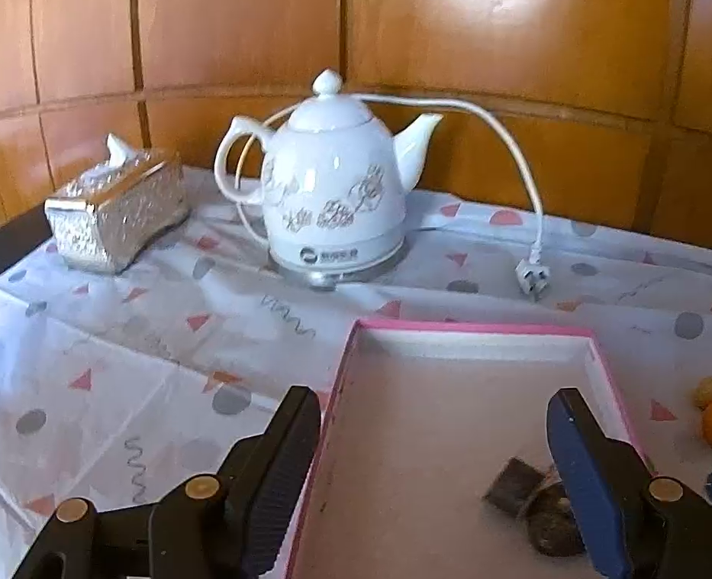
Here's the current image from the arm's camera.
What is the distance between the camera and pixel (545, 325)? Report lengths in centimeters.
From the lens, pixel (545, 325) is about 33.9 centimeters away.
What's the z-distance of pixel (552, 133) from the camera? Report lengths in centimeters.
The camera is separated from pixel (552, 133) by 47.2 centimeters.
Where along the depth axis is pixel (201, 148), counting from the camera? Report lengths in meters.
Pixel (201, 148) has a depth from the camera of 0.678 meters.
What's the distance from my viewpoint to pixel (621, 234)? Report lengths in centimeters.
Pixel (621, 234) lies at roughly 46.6 centimeters from the camera.
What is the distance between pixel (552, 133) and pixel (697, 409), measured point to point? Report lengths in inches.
The actual distance between pixel (552, 133) and pixel (697, 409) is close to 13.2 inches.
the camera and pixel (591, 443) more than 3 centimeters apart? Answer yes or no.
yes
